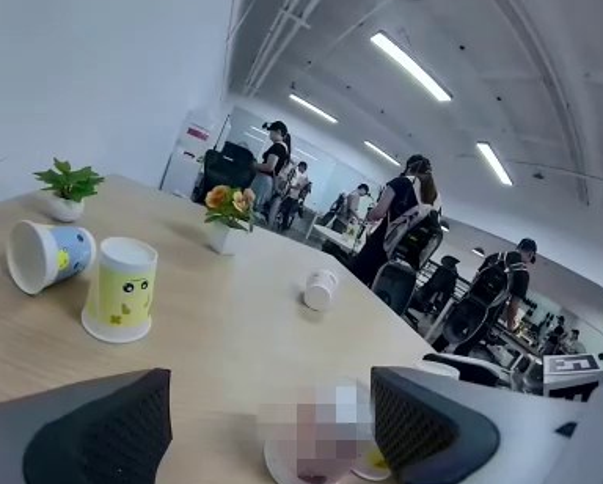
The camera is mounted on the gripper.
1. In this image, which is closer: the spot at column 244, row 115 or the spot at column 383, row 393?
the spot at column 383, row 393
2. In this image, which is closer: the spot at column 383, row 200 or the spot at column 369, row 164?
the spot at column 383, row 200
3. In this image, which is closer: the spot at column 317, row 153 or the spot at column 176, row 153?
the spot at column 176, row 153
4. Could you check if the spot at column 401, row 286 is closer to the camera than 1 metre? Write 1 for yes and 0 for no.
0
